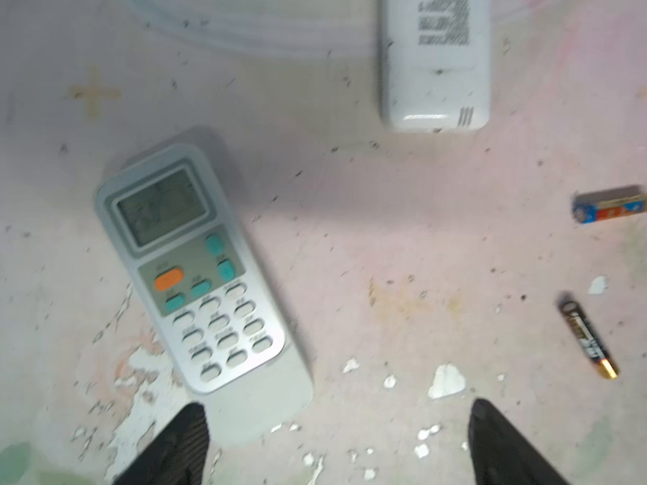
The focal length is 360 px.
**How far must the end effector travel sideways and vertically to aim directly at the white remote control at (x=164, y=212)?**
I'd say 7.7 cm left and 1.1 cm up.

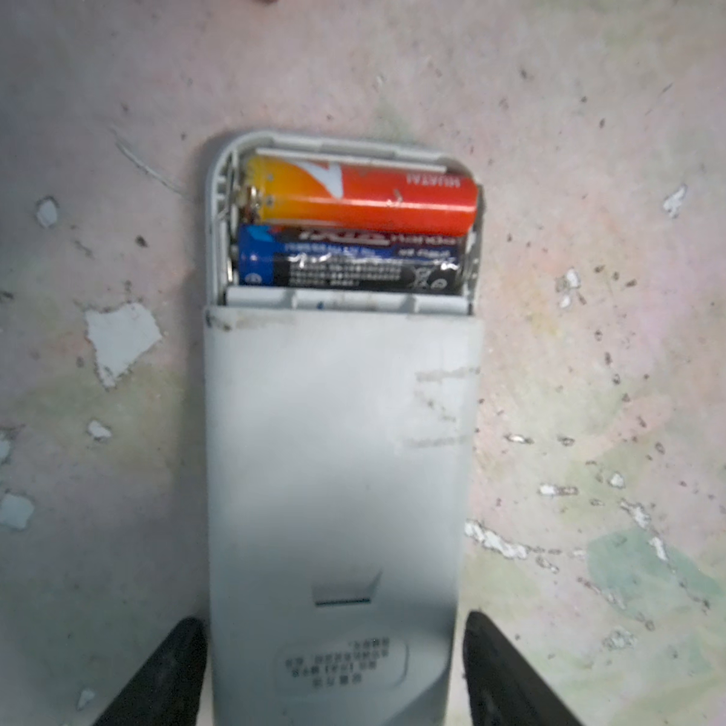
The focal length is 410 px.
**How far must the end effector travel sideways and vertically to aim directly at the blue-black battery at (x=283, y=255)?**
I'd say 0.8 cm left and 7.6 cm up.

